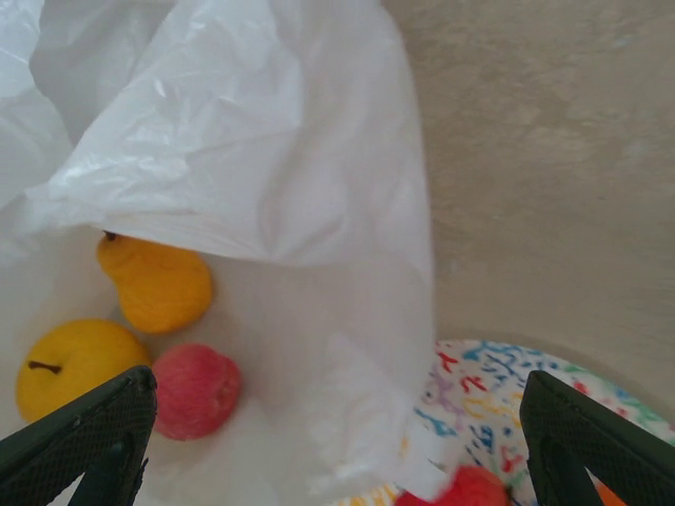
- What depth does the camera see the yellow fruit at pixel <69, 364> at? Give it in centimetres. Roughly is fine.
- Roughly 27 centimetres
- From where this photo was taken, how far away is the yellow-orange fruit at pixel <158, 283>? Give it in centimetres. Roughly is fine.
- Roughly 29 centimetres
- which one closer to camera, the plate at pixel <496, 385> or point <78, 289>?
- The plate at pixel <496, 385>
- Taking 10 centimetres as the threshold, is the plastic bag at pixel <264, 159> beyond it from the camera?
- Yes
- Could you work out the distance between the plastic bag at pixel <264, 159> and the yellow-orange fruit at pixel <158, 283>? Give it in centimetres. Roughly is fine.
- Roughly 19 centimetres
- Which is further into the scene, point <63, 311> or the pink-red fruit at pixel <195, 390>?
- Point <63, 311>
